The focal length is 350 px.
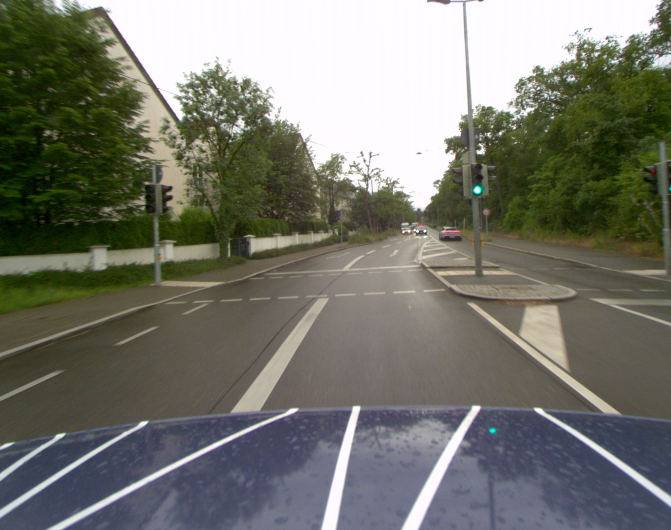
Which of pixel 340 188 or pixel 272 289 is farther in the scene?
pixel 340 188

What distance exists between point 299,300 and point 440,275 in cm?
480

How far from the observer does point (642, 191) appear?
12530 mm

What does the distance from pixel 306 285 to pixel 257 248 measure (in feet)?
36.3

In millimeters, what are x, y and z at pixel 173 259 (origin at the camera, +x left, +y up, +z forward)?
(6405, 265, 14640)

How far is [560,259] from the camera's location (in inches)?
576

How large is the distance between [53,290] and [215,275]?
200 inches

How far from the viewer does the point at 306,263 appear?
18781mm

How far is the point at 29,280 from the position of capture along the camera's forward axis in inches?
423

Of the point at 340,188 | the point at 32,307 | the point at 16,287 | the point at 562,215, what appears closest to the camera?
the point at 32,307

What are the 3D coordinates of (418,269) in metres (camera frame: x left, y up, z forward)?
(-3.17, -0.16, 13.30)

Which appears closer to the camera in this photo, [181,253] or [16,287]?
[16,287]

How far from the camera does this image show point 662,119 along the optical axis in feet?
67.0

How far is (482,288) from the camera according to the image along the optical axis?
28.9 ft

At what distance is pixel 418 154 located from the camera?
83.2 ft

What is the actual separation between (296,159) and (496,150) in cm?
3178

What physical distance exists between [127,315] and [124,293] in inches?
131

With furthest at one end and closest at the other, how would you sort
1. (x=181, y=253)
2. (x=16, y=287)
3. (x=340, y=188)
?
(x=340, y=188) → (x=181, y=253) → (x=16, y=287)

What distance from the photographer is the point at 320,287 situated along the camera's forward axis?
10.7 meters

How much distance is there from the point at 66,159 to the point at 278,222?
52.0 feet

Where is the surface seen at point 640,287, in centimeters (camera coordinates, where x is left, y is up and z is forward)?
(-780, -58, 867)

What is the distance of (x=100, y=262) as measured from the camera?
12079 millimetres
